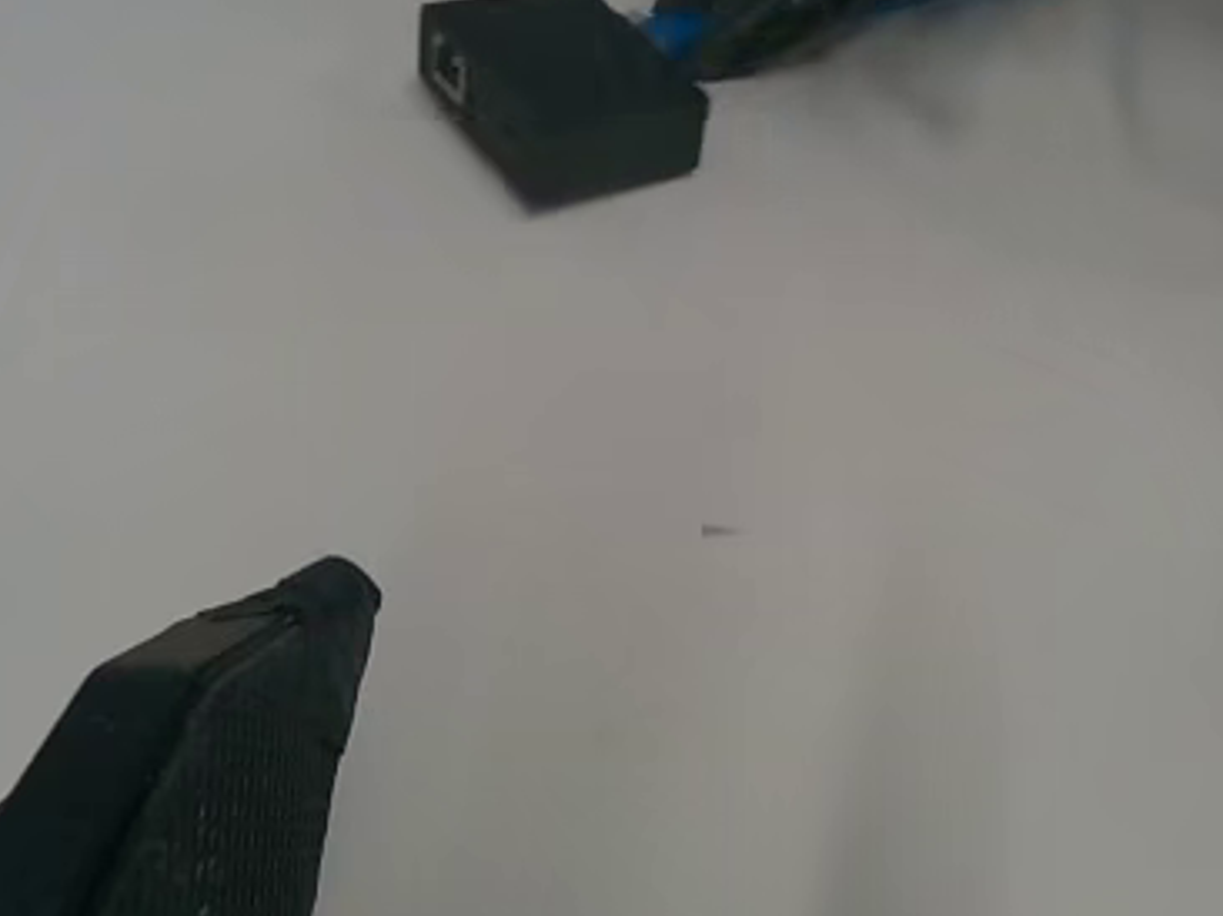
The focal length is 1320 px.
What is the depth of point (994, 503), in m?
0.232
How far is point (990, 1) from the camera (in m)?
0.359
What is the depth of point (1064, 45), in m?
0.346
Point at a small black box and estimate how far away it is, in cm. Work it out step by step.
Pixel: (549, 78)
Opposite edges: (449, 110), (687, 79)
Size in the image = √((687 − 449)² + (110 − 79)²) = 240 px
Physical size ≈ 5.2 cm
Depth = focal length × physical size ÷ size in the image = 1320 × 5.2 ÷ 240 = 28.6 cm
